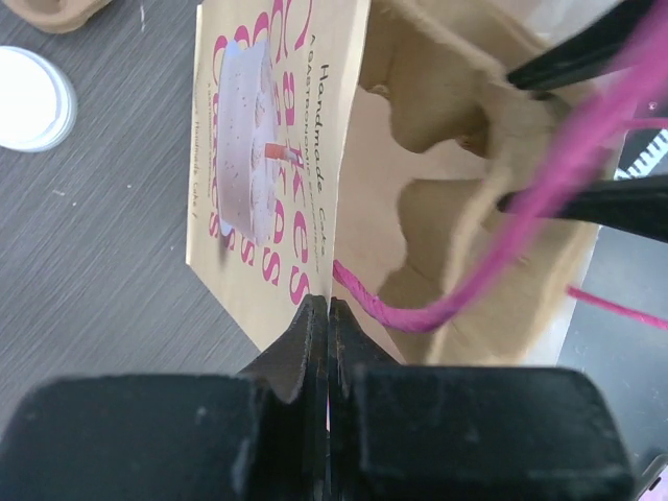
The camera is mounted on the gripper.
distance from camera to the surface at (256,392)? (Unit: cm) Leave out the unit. 3.4
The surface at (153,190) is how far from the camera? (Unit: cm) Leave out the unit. 40.6
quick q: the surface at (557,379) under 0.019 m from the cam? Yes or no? no
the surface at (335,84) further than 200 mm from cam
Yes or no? no
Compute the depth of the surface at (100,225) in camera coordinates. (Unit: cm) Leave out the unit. 40.5
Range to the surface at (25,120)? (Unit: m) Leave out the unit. 0.363
